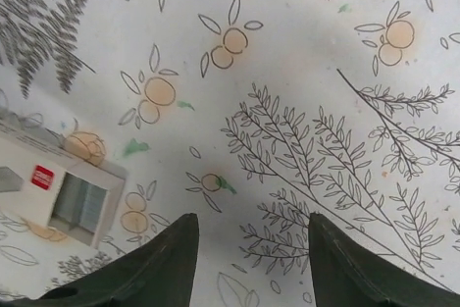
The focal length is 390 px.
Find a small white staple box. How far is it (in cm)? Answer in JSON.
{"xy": [19, 172], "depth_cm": 15.7}
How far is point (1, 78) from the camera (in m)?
0.162
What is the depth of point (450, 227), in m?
0.160
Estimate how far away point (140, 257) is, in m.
0.098
